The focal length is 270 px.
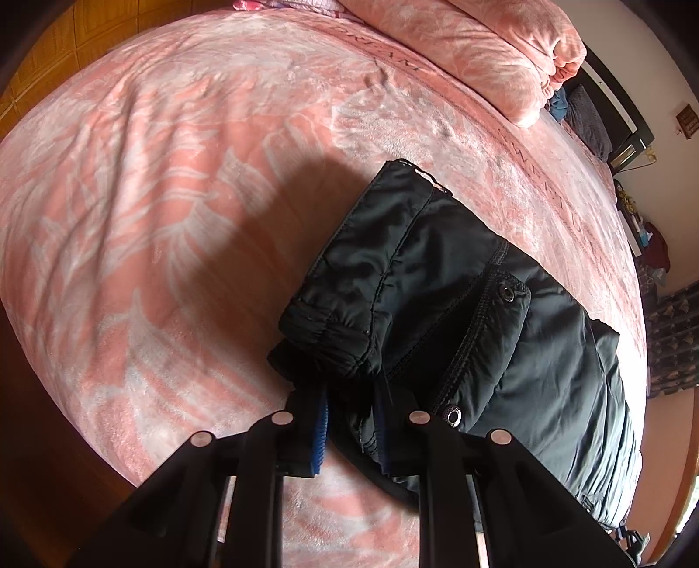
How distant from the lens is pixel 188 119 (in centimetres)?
16.2

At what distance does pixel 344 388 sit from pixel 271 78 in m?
0.303

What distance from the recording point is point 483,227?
15.8 cm

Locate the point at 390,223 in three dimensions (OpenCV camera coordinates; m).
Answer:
(0.023, -0.040, 0.141)

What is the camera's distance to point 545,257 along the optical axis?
0.263 m

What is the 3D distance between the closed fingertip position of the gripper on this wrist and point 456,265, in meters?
0.083

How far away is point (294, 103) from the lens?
0.665 ft

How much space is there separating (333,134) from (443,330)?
0.187 meters

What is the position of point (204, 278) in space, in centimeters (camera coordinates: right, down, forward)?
(-8.3, -1.1, 13.8)

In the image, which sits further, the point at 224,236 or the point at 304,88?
the point at 304,88

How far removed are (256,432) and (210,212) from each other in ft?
0.457

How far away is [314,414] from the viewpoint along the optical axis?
80 millimetres

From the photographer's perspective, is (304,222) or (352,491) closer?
(352,491)

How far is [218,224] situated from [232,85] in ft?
0.575

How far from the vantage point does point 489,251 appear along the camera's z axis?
153 mm

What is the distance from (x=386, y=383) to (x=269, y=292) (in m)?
0.087

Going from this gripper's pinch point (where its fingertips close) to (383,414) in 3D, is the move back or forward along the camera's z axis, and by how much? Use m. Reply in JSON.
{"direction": "back", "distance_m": 0.049}

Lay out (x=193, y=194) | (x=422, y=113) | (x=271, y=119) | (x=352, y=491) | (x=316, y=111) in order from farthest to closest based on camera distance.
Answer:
(x=422, y=113) → (x=316, y=111) → (x=271, y=119) → (x=193, y=194) → (x=352, y=491)

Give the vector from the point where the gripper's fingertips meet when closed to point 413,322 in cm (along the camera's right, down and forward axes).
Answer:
(3.3, -2.2, 0.2)

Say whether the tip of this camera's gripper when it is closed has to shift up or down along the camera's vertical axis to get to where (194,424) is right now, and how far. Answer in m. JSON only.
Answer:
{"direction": "down", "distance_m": 0.032}

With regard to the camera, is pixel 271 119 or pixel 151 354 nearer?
pixel 151 354

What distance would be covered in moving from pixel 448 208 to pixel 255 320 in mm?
136

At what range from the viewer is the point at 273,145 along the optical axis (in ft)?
0.588

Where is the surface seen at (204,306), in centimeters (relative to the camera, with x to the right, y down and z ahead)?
(-8.0, 0.5, 13.4)

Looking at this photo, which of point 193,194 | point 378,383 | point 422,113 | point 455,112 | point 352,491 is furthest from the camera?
point 455,112

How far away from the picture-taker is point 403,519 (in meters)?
0.117

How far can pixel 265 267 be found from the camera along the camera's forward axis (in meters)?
0.153
